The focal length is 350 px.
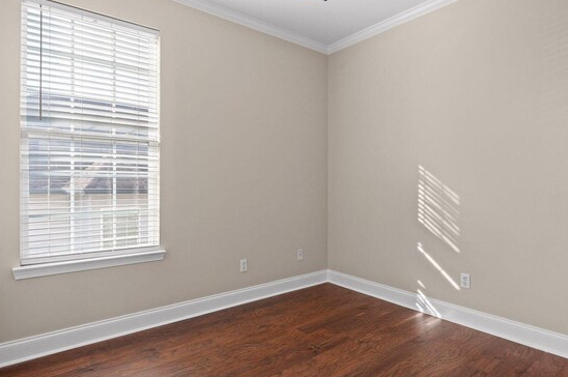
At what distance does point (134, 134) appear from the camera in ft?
9.67

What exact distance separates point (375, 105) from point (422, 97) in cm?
55

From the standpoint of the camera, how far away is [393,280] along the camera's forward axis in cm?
356

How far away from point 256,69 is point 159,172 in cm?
147

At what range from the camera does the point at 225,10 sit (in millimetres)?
3394

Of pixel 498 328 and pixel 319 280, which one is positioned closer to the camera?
pixel 498 328

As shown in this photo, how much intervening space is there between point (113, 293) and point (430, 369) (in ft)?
7.83

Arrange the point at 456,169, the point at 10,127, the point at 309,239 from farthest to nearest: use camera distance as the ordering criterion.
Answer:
the point at 309,239, the point at 456,169, the point at 10,127

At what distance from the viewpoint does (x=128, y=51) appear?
2906mm

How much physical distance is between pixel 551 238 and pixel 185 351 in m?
2.76

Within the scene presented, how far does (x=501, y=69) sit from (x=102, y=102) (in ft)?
10.3

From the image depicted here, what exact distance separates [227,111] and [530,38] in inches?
99.7

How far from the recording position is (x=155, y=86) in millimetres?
3046

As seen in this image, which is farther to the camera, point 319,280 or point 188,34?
point 319,280

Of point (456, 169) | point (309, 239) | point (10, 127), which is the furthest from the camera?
point (309, 239)

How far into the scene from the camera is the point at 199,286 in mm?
3259

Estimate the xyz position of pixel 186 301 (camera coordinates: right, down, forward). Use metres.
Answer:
(-0.88, 1.02, 3.16)

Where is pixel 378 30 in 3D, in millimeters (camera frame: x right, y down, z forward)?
(985, -1636, 3677)

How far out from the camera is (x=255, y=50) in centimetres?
364

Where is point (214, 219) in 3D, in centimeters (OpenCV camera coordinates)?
(-66, 29, 335)

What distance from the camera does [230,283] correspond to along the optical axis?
346 cm

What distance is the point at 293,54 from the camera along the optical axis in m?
3.97

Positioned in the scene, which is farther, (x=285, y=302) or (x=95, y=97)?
(x=285, y=302)
